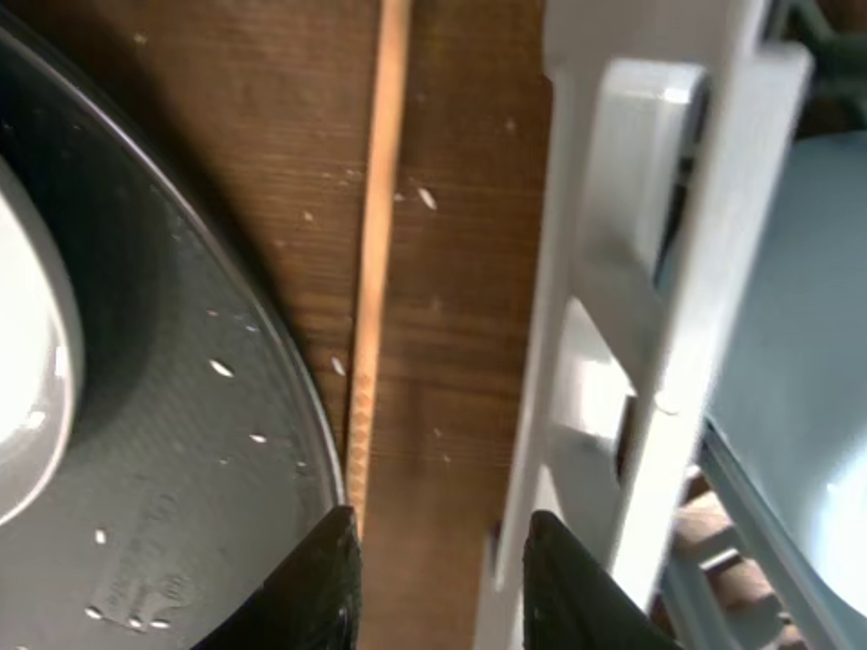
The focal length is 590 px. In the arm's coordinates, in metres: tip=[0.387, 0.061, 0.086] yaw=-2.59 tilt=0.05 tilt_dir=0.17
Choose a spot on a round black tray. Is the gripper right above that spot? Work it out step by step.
Round black tray: at (197, 479)
Spot straight below the gripper: (447, 315)
Gap right in the picture ~ -0.088 m
Gap up in the picture ~ -0.065 m
Picture right, in the arm's axes = (cos(yaw), sin(yaw)) = (cos(-2.59), sin(-2.59)) = (-0.852, -0.524)
Picture up, in the arm's axes = (-sin(yaw), cos(yaw)) = (0.524, -0.852)
Move = gap right * picture right + gap up * picture up = -0.088 * (-0.852, -0.524) + (-0.065) * (0.524, -0.852) = (0.041, 0.101) m
New position = tip + move = (0.387, 0.061) + (0.041, 0.101) = (0.428, 0.162) m
Distance to move = sqrt(0.041**2 + 0.101**2) = 0.109 m
Lined up (within 0.02 m)? 0.109 >= 0.02, so no
